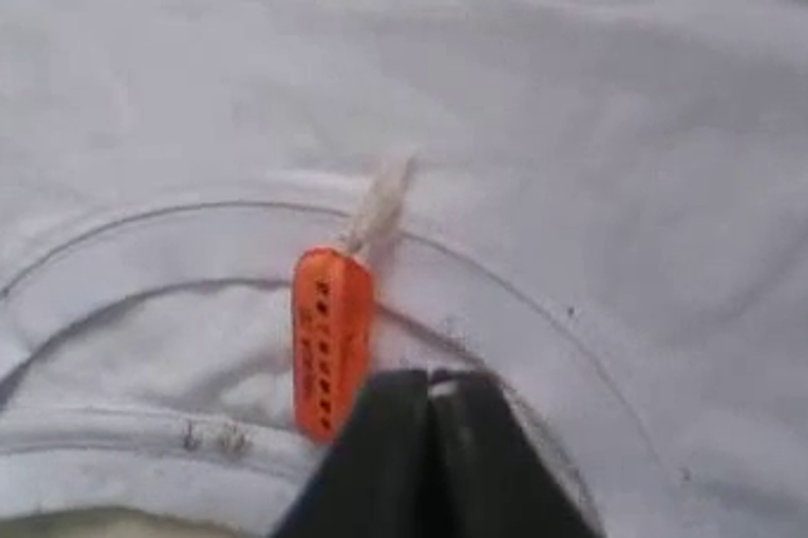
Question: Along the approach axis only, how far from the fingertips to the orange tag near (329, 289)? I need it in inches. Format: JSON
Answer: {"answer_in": 4.8}

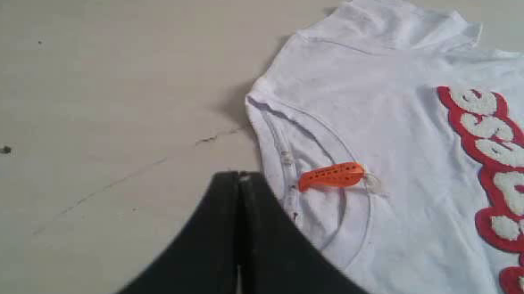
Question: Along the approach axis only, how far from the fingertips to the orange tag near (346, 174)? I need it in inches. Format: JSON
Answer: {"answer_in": 7.3}

